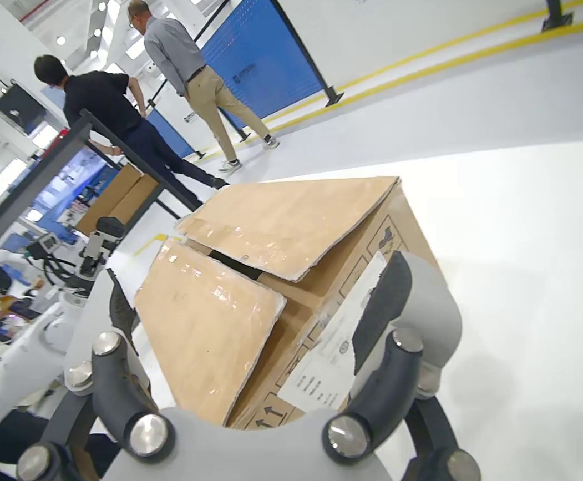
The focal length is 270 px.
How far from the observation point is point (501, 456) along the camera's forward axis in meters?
0.208

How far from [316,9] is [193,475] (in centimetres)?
247.5

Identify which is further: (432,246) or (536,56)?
(536,56)

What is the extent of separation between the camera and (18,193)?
709mm

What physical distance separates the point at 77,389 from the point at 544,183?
1.429ft

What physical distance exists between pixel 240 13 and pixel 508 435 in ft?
9.321

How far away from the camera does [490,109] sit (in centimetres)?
130.5

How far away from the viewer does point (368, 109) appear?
78.53 inches

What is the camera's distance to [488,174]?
364 millimetres

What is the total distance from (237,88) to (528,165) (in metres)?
3.097

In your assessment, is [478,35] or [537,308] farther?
[478,35]

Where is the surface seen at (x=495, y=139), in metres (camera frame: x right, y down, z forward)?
(0.860, -0.419, 1.183)

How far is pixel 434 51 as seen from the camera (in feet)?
5.982

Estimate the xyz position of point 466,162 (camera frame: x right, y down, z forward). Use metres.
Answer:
(0.245, -0.106, 0.395)

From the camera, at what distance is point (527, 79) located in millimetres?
1270

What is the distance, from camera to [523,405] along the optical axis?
0.219 meters

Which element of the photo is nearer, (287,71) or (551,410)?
(551,410)

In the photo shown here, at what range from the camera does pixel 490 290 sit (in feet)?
0.936

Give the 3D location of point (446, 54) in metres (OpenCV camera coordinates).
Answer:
(0.988, -1.179, 1.748)

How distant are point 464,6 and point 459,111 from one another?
706mm

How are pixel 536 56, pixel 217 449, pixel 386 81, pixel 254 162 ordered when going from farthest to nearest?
1. pixel 254 162
2. pixel 386 81
3. pixel 536 56
4. pixel 217 449

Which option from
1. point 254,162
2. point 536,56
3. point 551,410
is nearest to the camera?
point 551,410

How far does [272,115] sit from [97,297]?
3403 mm
